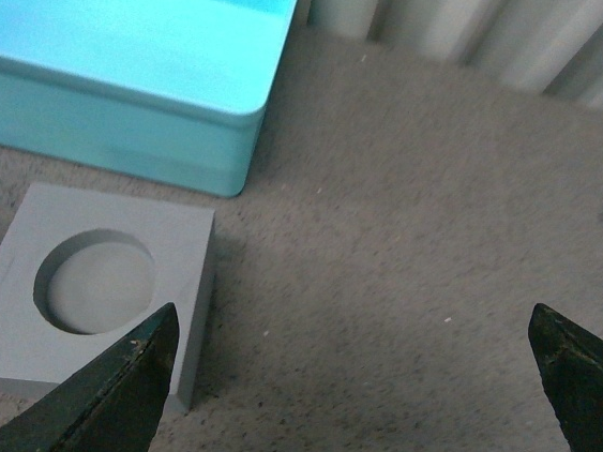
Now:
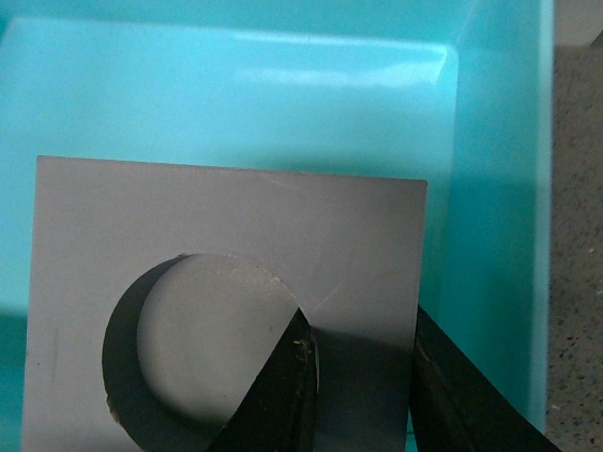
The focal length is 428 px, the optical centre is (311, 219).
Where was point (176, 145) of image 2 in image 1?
[98, 27]
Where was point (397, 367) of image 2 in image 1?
on the gripper
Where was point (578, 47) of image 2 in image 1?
[354, 38]
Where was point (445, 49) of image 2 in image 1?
[280, 20]
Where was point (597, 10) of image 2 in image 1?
[359, 15]
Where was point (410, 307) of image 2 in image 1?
on the gripper
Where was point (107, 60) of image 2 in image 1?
out of view
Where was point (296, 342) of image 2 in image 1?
on the gripper
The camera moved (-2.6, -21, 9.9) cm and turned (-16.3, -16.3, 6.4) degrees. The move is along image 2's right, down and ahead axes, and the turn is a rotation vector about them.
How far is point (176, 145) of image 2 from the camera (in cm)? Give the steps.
Match in image 1: (98, 27)
Lens distortion: small
Without the rotation = (98, 27) rotated by (16.3, 16.3, -6.4) degrees = (184, -90)
Disparity in y = -90 - 145 = -235 px
Pixels from centre = -90 - 219 = -309 px
Depth = (focal length * move down - pixels from centre * move ahead) / disparity = (428 * (-21) - (-309) * 9.9) / (-235) = (-8988 - (-3059.1)) / (-235) = -5928.9 / (-235) = 25.2 cm
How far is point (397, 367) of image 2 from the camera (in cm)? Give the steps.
Match in image 1: it moves with the camera, so can't triangulate
Depth: about 8.7 cm
